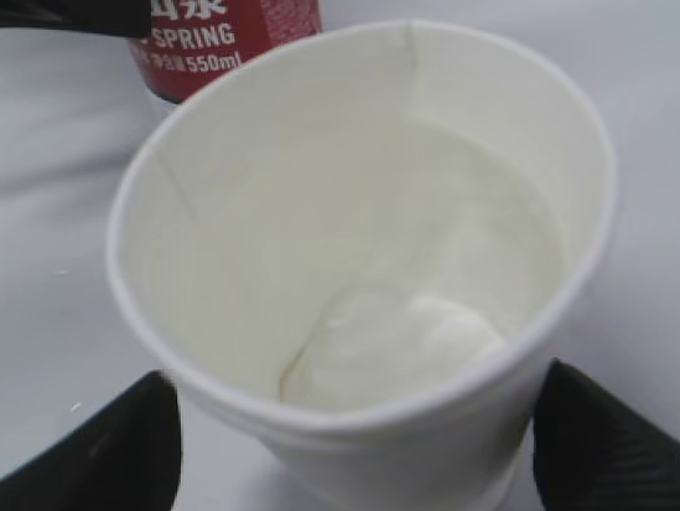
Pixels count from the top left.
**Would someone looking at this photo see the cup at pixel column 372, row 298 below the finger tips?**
no

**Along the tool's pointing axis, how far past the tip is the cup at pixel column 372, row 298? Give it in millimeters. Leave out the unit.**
44

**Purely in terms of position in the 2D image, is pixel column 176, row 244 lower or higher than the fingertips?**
higher

